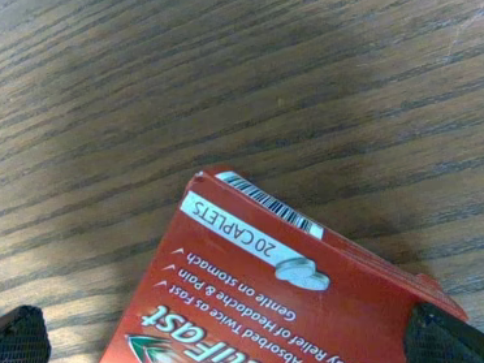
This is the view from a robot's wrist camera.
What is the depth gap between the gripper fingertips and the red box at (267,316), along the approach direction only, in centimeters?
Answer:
0.6 cm.
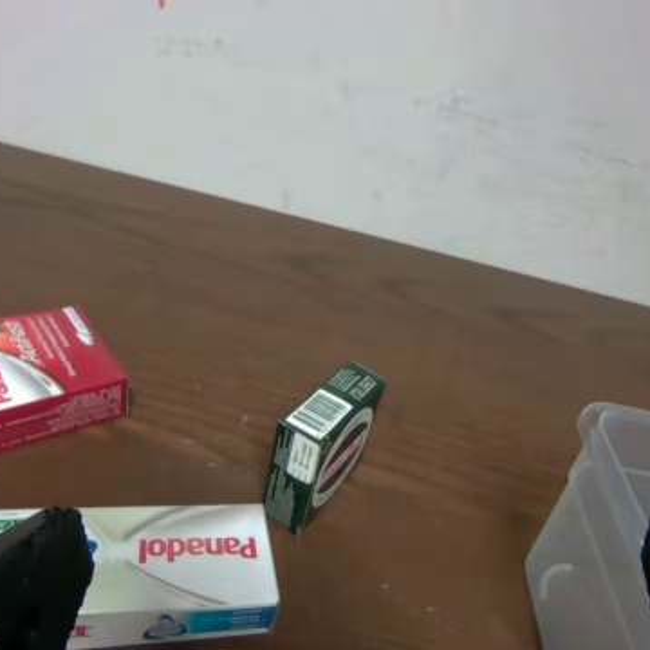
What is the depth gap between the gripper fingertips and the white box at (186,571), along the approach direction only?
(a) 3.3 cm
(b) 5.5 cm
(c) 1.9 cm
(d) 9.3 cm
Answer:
d
